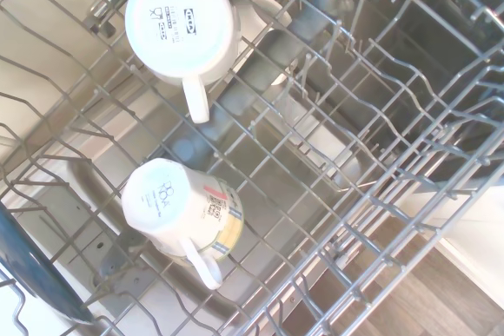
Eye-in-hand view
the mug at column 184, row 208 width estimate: 7.4 centimetres
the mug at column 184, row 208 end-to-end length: 10.4 centimetres
